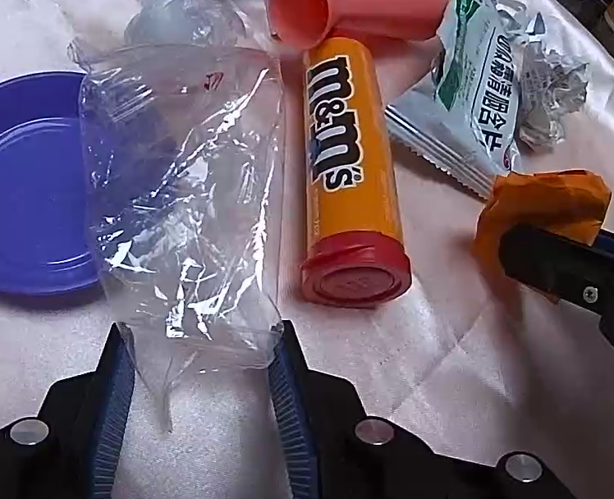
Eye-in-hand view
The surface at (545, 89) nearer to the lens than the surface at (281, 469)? no
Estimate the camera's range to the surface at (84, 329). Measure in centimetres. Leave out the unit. 12.4
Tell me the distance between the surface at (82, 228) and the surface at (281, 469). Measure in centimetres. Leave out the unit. 8.8
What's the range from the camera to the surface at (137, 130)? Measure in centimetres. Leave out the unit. 13.2
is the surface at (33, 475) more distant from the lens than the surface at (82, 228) no
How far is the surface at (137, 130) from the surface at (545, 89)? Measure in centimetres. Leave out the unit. 16.6
